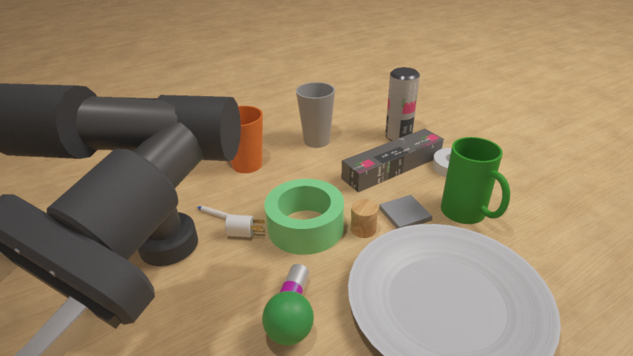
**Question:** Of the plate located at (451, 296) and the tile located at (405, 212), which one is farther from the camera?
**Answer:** The more distant is the tile.

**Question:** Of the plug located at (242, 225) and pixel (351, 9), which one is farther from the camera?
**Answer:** The more distant is pixel (351, 9).

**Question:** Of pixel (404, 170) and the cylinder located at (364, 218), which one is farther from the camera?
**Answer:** The more distant is pixel (404, 170).

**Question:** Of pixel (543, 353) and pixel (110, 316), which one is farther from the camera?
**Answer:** The more distant is pixel (543, 353).

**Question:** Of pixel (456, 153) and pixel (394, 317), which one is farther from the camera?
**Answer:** The more distant is pixel (456, 153).

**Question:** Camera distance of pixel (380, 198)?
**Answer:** Maybe 0.674 metres.

